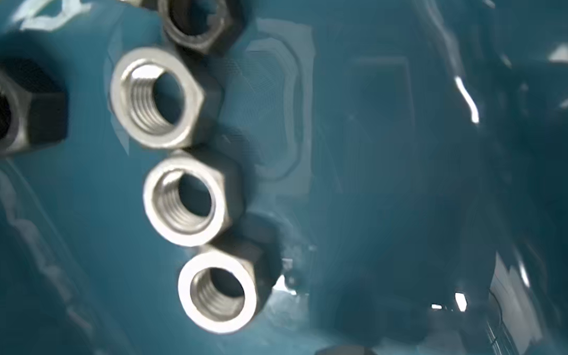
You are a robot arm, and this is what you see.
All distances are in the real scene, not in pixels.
### What distance separates the spot at pixel (387, 3) from the spot at pixel (388, 111)?
about 0.024 m

### What's the camera-distance offset of the spot at pixel (235, 348) beyond the spot at pixel (296, 23)?
about 0.027 m

### Estimate the camera's range to the spot at pixel (317, 63).
about 0.092 m

### The spot at pixel (387, 3) closer than the spot at pixel (8, 338)? Write 1 for yes and 0 for no.
1

### Where along the depth axis is the spot at pixel (287, 162), counting from the camera?
about 0.100 m

### What's the distance between the spot at pixel (317, 63) and the spot at pixel (8, 338)?
about 0.112 m

